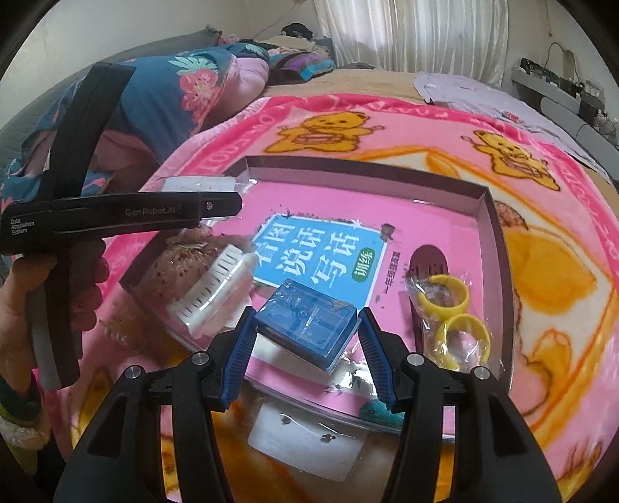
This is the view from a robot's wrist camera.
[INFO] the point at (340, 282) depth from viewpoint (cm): 18.2
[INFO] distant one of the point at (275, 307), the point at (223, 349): point at (275, 307)
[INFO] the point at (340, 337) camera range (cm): 9.4
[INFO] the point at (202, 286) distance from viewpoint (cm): 15.4
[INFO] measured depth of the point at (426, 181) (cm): 21.7
